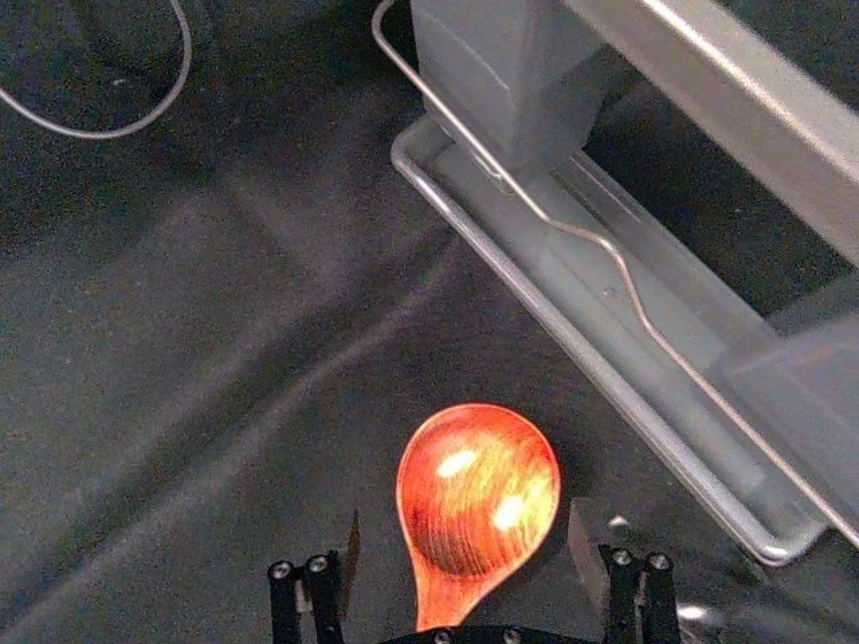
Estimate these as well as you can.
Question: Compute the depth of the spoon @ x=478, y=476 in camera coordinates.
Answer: 20.2 cm

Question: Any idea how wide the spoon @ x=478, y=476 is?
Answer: 6.1 cm

